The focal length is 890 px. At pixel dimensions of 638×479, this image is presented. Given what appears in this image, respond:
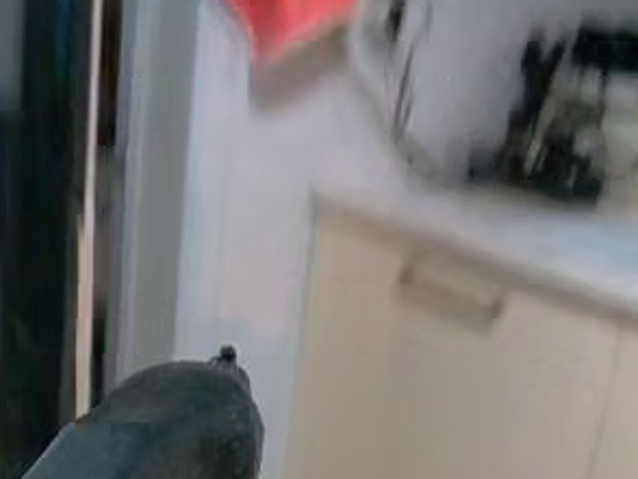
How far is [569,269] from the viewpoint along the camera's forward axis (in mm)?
942

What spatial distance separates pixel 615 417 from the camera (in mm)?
907

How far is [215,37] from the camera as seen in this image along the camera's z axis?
42.32 inches

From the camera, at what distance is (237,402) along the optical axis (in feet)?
0.31

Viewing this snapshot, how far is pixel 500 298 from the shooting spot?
1.01 m

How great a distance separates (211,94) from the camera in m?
1.09

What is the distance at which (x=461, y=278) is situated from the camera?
1.04 m

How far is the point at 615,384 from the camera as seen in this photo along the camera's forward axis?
906mm
